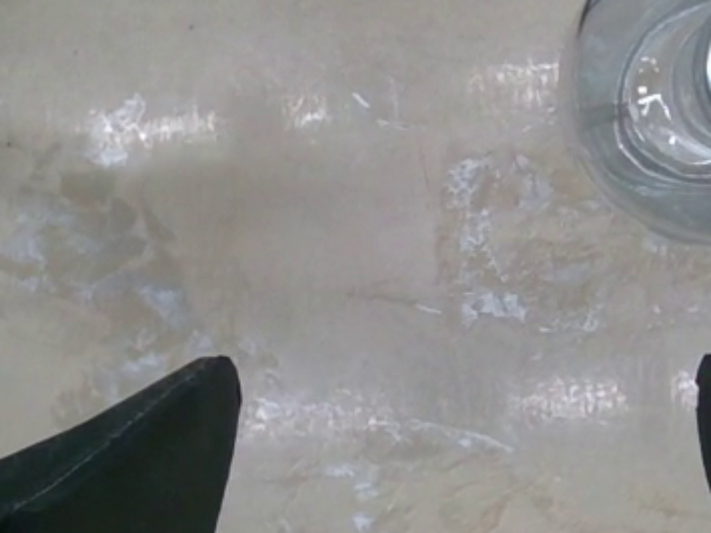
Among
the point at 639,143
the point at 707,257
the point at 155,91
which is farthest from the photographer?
the point at 155,91

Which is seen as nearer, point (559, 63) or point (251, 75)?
point (559, 63)

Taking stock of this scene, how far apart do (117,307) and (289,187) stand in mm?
109

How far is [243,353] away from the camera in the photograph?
43.1cm

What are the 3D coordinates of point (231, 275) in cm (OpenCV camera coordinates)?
(-5.8, 0.4, 42.6)

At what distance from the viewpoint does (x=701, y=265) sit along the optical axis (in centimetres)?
36.4

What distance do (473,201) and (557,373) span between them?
0.087m

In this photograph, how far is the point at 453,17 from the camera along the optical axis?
37.8 centimetres

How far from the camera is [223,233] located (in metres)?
0.424

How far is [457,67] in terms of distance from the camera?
0.381 m

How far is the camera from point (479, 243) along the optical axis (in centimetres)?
39.0

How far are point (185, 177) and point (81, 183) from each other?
0.054m

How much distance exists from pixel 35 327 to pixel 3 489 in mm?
383

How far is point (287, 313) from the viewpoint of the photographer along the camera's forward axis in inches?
16.59

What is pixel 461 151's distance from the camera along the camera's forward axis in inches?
15.20

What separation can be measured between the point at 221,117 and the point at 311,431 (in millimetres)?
155

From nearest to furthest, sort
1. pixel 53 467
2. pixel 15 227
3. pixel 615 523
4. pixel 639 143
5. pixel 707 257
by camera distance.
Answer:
pixel 53 467
pixel 639 143
pixel 707 257
pixel 615 523
pixel 15 227

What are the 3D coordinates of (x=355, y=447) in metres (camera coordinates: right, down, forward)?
(0.001, 0.087, 0.422)

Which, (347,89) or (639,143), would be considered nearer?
(639,143)

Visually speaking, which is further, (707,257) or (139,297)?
(139,297)

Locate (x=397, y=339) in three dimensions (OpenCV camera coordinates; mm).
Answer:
(21, 34, 408)

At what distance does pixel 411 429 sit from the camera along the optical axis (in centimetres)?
41.3

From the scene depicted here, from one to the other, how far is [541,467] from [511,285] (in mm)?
87
